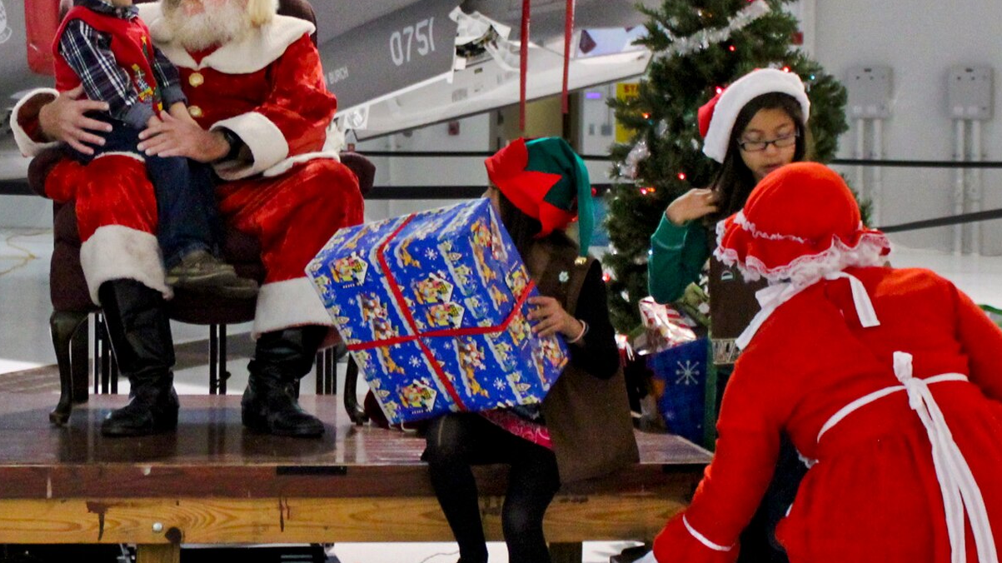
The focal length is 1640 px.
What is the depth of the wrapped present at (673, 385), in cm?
406.2
